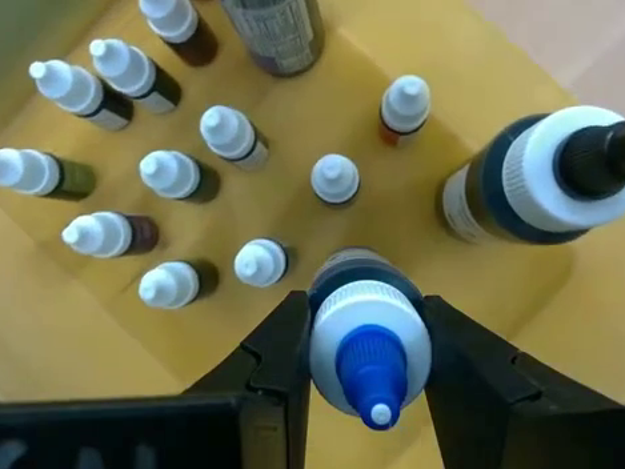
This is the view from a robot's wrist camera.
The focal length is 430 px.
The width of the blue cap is 1.2 cm.
